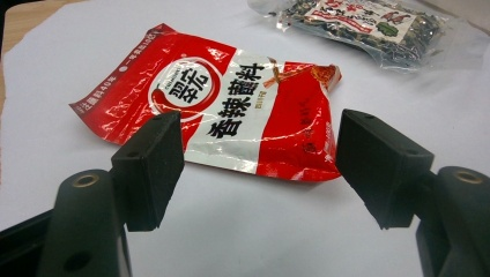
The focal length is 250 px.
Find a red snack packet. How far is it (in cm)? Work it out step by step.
Location: (249, 99)
Opposite edges: (107, 76), (332, 130)
Size in the image = sqrt((332 - 107)**2 + (130 - 76)**2) = 231 px
Physical size ~ 20.7 cm
Depth = focal length * physical size / size in the image = 250 * 20.7 / 231 = 22.4 cm
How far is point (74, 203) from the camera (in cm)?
6.3
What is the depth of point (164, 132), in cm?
9.1
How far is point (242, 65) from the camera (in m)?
0.267
